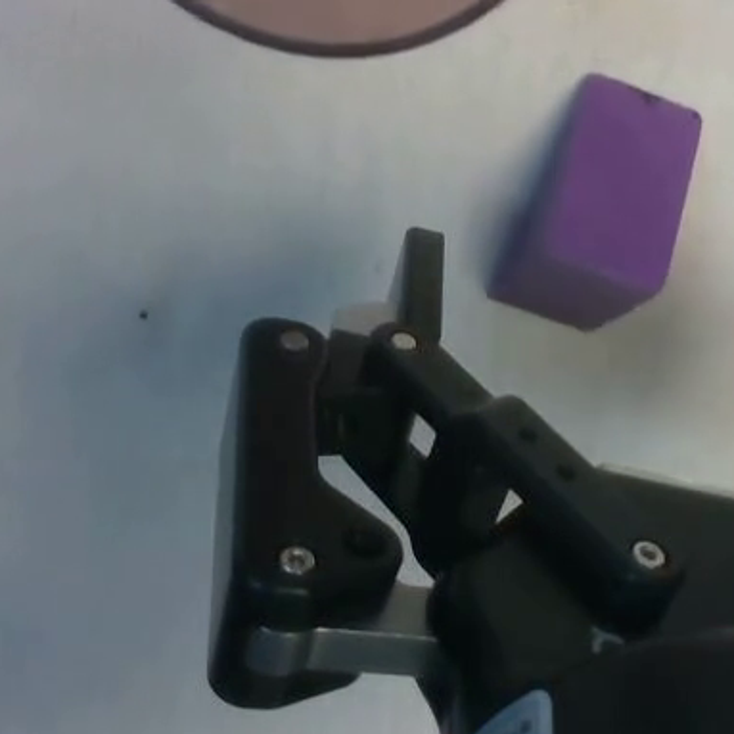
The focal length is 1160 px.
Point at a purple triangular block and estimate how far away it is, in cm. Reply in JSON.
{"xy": [596, 198], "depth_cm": 24.5}
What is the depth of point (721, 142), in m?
0.264
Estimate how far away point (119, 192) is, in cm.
26.5
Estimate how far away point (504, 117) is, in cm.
25.8
